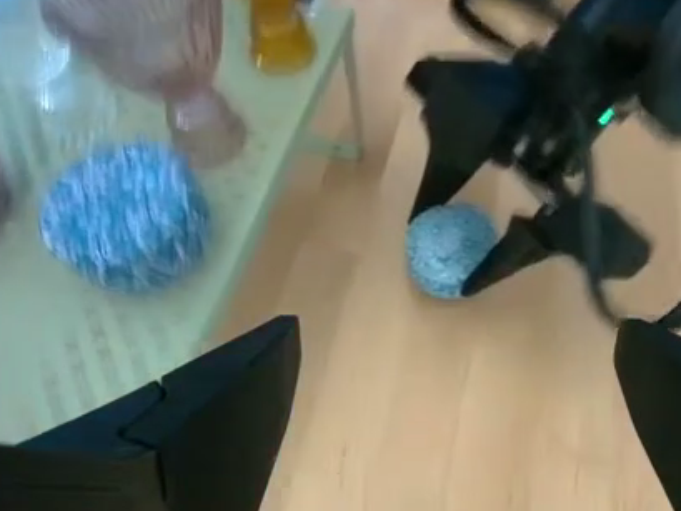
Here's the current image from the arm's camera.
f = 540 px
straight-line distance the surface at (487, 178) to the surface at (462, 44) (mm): 162
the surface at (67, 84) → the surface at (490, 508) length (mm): 322
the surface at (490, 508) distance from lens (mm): 306
